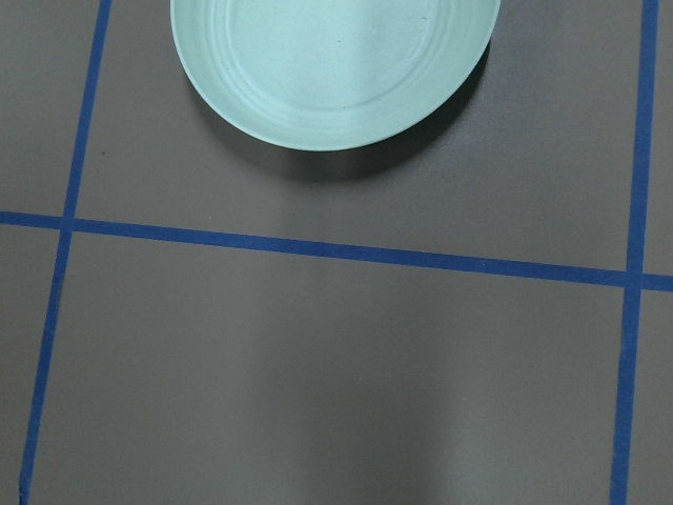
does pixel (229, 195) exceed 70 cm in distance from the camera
No.

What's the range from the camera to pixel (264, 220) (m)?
0.35 m.

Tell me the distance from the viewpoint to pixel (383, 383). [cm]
33 cm.

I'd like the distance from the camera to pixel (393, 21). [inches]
14 in.

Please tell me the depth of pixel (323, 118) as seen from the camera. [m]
0.34 m.

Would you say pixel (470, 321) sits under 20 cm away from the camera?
No.

